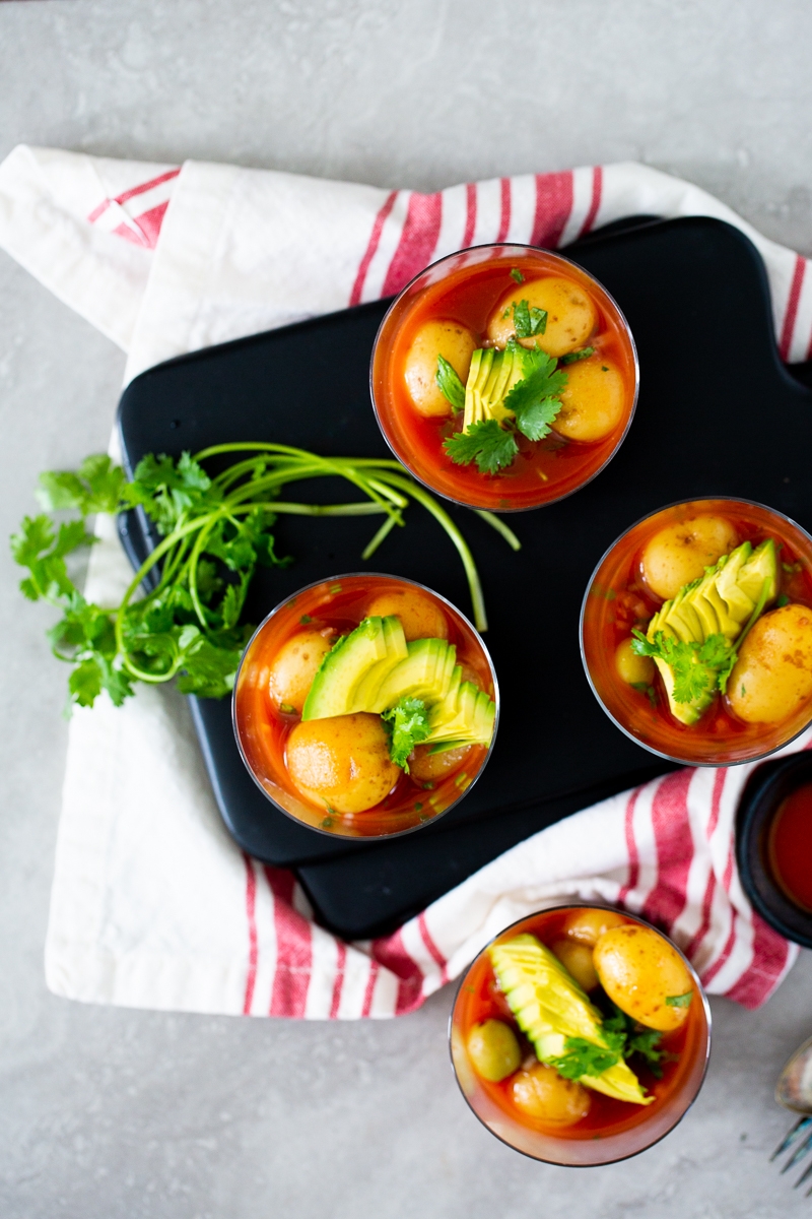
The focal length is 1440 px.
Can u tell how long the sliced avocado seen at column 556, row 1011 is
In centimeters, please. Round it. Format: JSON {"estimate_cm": 7}
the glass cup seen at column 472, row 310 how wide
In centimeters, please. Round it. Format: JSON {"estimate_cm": 9}
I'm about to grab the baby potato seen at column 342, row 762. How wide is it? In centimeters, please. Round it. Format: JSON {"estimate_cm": 3}
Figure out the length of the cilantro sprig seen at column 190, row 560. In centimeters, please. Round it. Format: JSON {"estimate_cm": 17}
